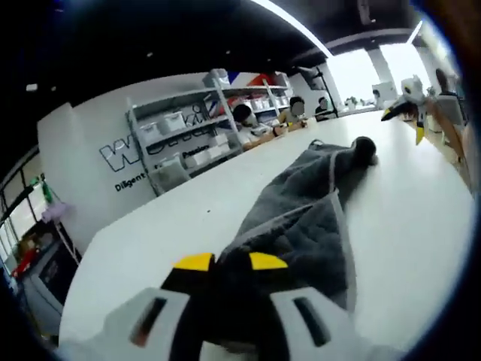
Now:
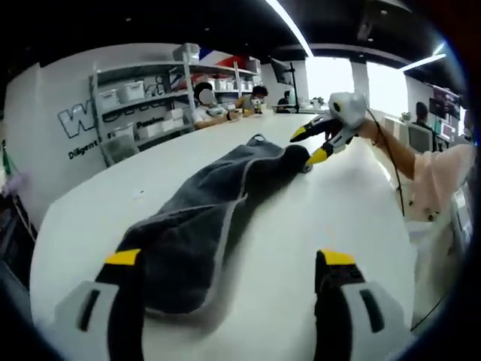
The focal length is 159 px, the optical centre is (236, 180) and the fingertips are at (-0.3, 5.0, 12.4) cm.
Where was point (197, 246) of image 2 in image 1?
[316, 246]
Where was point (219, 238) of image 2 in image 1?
[338, 230]
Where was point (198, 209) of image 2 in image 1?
[300, 210]
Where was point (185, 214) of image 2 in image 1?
[291, 218]
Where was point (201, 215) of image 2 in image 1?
[305, 216]
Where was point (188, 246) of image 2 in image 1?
[307, 249]
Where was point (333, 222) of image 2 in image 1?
[419, 203]
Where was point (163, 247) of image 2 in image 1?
[282, 257]
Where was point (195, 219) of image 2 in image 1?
[300, 222]
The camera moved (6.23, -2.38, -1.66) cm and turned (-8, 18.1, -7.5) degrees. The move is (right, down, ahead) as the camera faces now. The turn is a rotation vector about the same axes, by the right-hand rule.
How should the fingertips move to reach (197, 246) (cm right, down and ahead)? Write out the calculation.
Match in image 1: (316, 246)
Lens distortion: too large to triangulate
Depth by eye ~ 15.2 cm
Right of the camera ~ -4.1 cm
Down from the camera ~ 6.8 cm
From the fingertips = (right, down, depth) - fingertips = (-4.1, 6.8, 15.2) - (-0.3, 5.0, 12.4) = (-3.8, 1.8, 2.8) cm
Is that point where the fingertips would close? no
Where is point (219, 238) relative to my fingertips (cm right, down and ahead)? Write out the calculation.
Match in image 1: (338, 230)
Lens distortion: too large to triangulate
Depth by eye ~ 16.0 cm
Right of the camera ~ -1.8 cm
Down from the camera ~ 6.0 cm
From the fingertips = (right, down, depth) - fingertips = (-1.8, 6.0, 16.0) - (-0.3, 5.0, 12.4) = (-1.5, 1.0, 3.6) cm
Is that point where the fingertips would close? no
